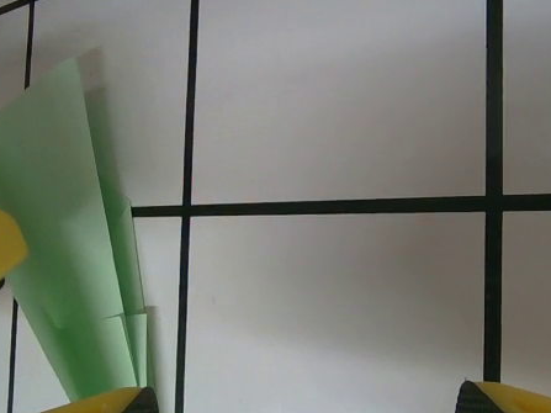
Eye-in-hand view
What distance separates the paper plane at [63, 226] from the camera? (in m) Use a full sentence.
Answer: The z-distance from the camera to the paper plane at [63, 226] is 0.20 metres.
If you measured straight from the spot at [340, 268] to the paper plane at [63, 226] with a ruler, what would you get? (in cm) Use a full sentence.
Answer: A string stretched from the spot at [340, 268] to the paper plane at [63, 226] would measure 13 centimetres.
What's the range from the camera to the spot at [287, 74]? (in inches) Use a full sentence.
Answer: Along the camera's viewing axis, the spot at [287, 74] is 6 inches out.
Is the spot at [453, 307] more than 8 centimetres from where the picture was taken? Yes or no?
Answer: Yes
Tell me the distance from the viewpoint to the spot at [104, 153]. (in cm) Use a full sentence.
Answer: The distance from the camera to the spot at [104, 153] is 20 centimetres.
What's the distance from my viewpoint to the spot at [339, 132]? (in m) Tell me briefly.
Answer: The depth of the spot at [339, 132] is 0.14 metres.
